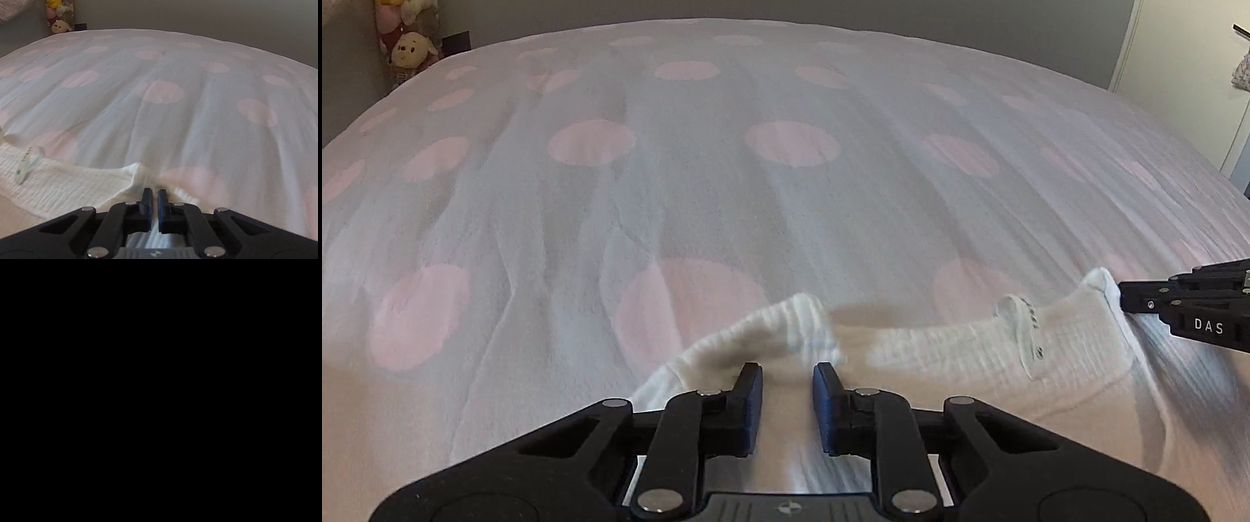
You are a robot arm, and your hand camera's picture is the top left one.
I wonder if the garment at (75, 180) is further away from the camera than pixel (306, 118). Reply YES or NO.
NO.
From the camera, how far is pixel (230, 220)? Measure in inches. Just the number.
2.9
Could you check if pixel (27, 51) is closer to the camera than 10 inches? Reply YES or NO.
NO.
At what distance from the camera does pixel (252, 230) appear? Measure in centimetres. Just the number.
6.7
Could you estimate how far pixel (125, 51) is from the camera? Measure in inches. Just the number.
18.6
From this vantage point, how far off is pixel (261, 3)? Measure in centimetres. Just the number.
107.3
